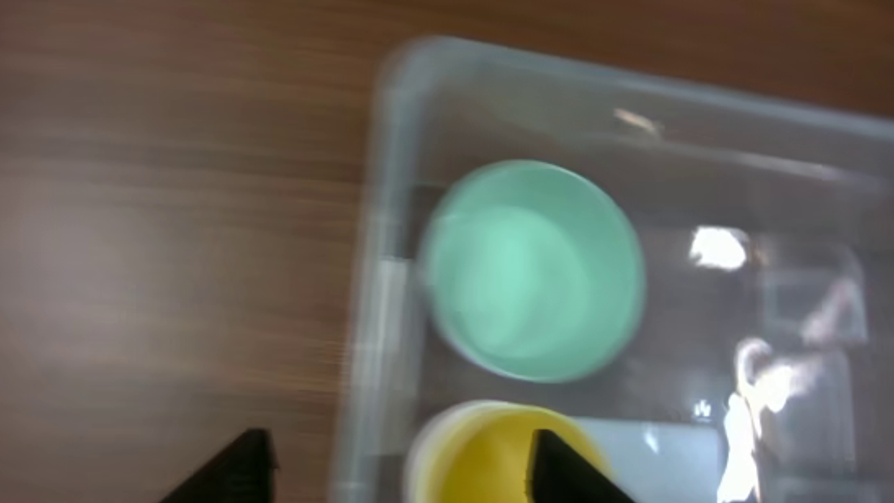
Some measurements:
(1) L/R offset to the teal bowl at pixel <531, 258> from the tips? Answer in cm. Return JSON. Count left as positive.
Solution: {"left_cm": -8.0}
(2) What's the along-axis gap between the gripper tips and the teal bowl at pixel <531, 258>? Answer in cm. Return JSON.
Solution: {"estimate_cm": 23.2}
